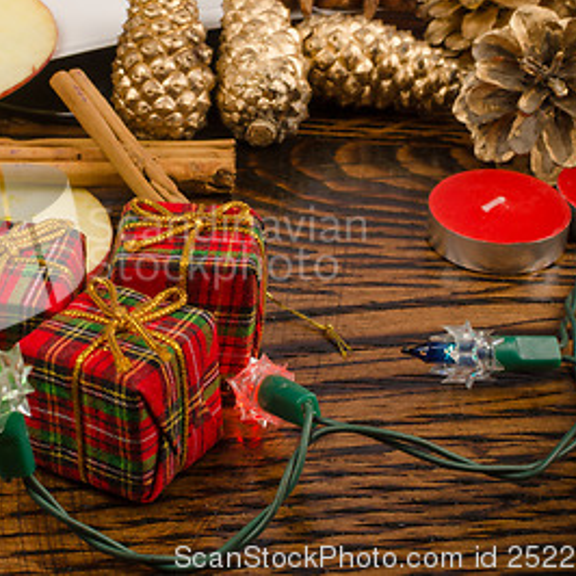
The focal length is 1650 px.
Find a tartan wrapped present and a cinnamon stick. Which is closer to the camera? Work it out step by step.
Tartan wrapped present: at (124, 388), depth ≈ 36.6 cm
Cinnamon stick: at (83, 161), depth ≈ 47.5 cm
Compare the depths: 36.6 < 47.5
Answer: tartan wrapped present
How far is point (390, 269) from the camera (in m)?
0.444
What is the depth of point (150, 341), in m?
0.377
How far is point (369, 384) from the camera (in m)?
0.408
